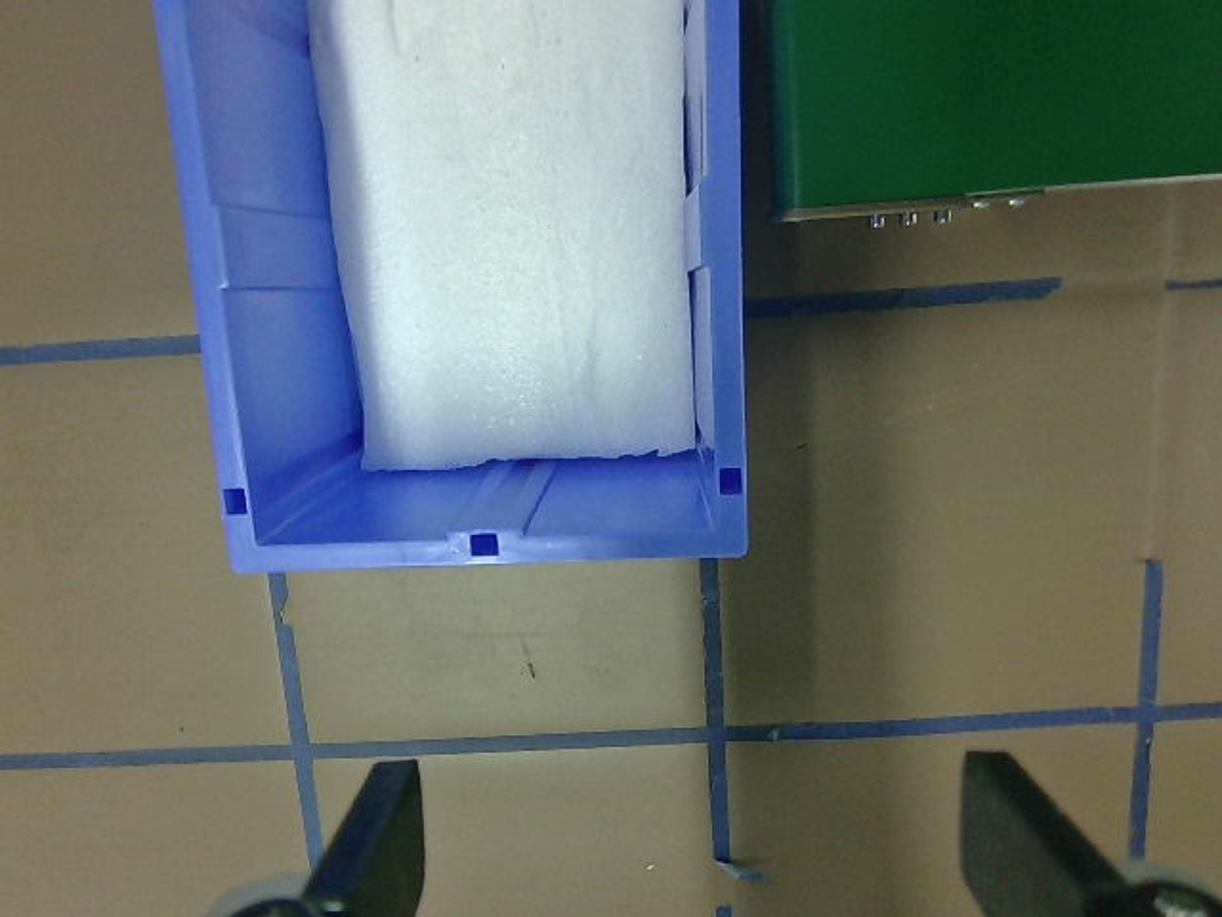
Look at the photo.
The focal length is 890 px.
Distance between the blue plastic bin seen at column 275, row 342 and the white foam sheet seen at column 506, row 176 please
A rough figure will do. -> That's roughly 0.13 m.
